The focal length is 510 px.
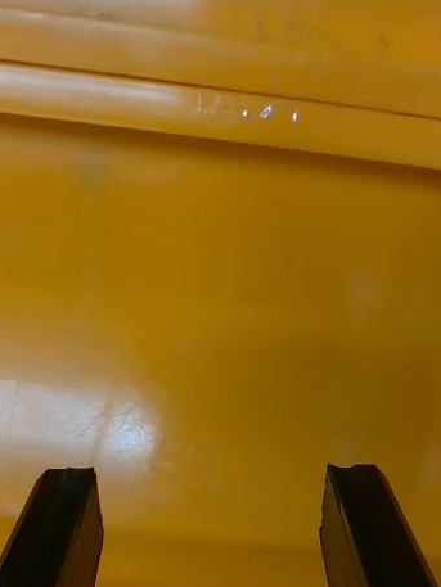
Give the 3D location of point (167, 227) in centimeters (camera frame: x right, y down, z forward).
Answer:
(-2.4, -3.1, 23.2)

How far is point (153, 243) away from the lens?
23.5cm

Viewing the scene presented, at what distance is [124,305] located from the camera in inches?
9.70

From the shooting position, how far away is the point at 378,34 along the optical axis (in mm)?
200

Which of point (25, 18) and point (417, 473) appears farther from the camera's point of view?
point (417, 473)

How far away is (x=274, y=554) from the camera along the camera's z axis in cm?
30.8

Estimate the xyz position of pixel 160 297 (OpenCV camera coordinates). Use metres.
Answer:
(-0.029, 0.001, 0.245)

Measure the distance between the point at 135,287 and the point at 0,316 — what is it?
6.9 cm

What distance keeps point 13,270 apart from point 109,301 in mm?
48

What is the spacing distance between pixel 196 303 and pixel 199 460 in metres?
0.092

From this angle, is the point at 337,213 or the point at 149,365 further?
the point at 149,365

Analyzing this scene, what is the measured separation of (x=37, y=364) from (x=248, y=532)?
0.505ft

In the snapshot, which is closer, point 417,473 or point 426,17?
point 426,17

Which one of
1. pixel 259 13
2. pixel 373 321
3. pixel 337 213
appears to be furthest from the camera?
pixel 373 321

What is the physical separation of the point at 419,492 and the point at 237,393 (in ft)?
0.398

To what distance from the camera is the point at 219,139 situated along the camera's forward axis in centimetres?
15.6

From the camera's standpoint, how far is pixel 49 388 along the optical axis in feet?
0.867

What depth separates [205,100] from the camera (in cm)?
15.1

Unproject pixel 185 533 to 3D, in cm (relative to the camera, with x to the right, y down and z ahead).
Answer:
(-2.0, 13.7, 30.2)

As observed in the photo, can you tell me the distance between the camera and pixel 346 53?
0.667 feet

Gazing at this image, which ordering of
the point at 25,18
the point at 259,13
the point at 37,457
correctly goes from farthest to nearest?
the point at 37,457
the point at 259,13
the point at 25,18

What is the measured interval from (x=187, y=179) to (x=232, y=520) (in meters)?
0.196

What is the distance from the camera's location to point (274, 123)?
154 millimetres
